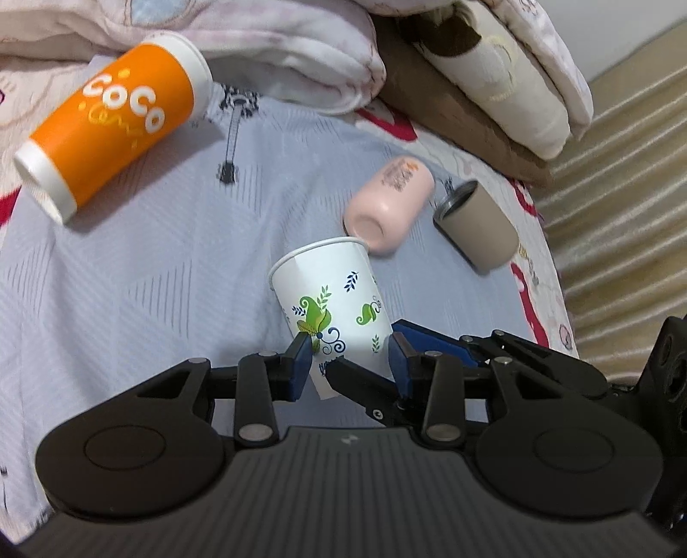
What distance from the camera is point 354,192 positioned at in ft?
1.030

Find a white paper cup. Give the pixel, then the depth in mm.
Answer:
[335,295], 159 mm

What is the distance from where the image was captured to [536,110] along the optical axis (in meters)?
0.488

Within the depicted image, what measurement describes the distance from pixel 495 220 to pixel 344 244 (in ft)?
0.845

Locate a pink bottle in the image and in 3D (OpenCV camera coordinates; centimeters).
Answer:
(388, 201), at (3.6, -5.0, 25.3)

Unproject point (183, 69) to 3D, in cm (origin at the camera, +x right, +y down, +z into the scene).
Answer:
(-10.3, -12.5, 15.8)

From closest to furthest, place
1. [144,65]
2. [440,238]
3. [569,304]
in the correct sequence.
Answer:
[144,65] < [440,238] < [569,304]

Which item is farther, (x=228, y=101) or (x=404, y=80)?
(x=404, y=80)

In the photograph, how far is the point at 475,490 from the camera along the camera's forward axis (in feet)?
0.138

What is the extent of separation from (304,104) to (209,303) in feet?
0.801

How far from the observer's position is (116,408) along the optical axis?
0.186ft

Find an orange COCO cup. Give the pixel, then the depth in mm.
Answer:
[112, 125], 131 mm

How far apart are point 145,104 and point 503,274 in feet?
1.611

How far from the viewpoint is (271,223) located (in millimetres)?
236

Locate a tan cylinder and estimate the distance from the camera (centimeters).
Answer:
(477, 227), 34.7 centimeters

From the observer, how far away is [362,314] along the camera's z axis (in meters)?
0.161

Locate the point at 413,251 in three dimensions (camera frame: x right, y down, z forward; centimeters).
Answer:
(7.3, -1.4, 33.3)

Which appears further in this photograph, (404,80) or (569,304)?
(569,304)

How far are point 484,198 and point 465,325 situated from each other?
0.148 metres

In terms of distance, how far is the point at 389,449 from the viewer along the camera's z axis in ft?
0.181

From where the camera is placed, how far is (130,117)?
13.9 centimetres
